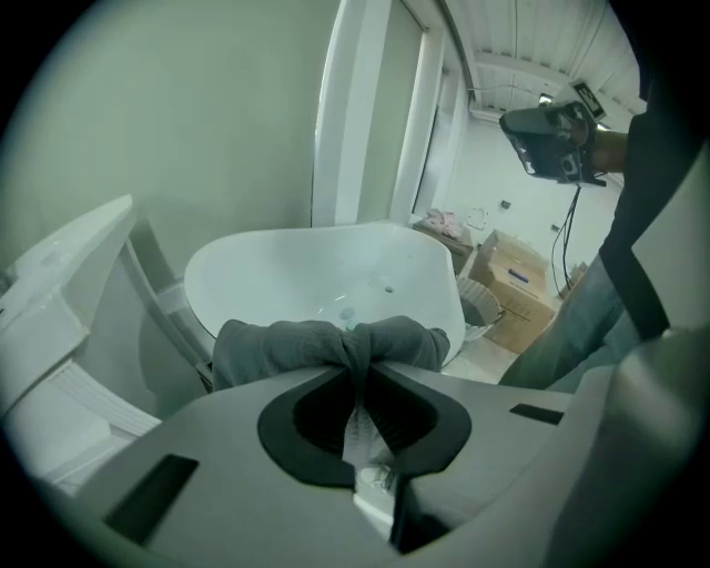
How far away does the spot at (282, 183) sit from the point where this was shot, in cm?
Depth: 74.5 cm.
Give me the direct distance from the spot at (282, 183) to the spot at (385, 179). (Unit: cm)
Roughly 103.6 cm in a straight line.
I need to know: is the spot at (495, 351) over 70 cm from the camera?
Yes.
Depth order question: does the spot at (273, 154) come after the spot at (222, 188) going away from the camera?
Yes.
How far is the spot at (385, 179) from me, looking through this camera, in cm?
Estimated at 141.6 cm.
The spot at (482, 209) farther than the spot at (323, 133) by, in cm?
It's 196.5 cm deeper.
